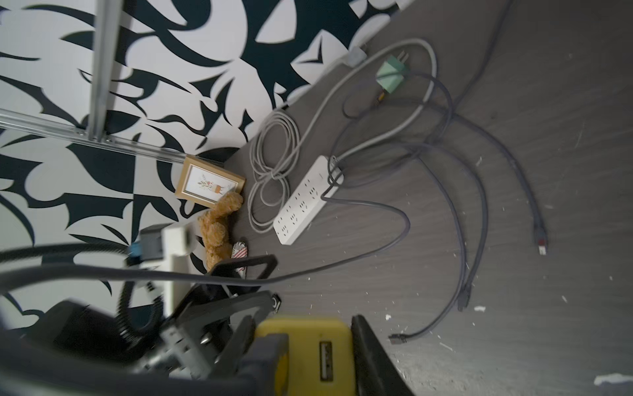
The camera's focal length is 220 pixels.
Query: Which one is deeper in the image, the yellow charger @ (308,353) or the surface at (475,357)?
Result: The surface at (475,357)
Query: Tell me the distance from the viewpoint to the white power strip @ (303,202).
Result: 519mm
Query: Compare the surface at (317,267) with the surface at (474,288): which one is closer to the camera?
Result: The surface at (474,288)
Query: Say how much deeper the surface at (126,13) sits than the surface at (286,336).
Result: 318mm
Query: How far would I have to move to get from the white power strip @ (303,202) to the yellow charger @ (308,353) in a straight line?
Result: 445mm
Query: the depth at the surface at (405,276)?
Result: 374mm
